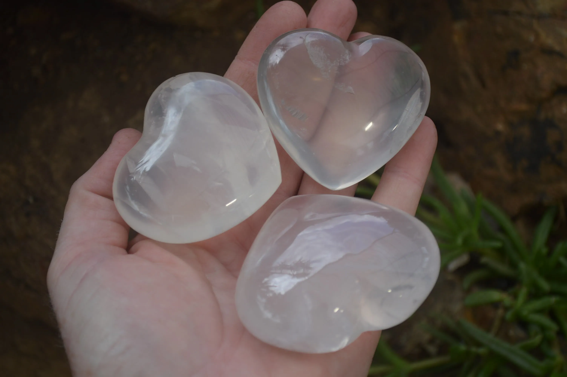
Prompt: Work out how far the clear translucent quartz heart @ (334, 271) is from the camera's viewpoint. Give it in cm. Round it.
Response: 25

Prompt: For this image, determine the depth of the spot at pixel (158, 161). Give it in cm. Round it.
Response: 25

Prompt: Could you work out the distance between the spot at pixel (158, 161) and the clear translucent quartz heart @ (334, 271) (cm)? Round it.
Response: 7

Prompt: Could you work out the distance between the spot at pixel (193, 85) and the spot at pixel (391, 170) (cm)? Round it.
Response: 8

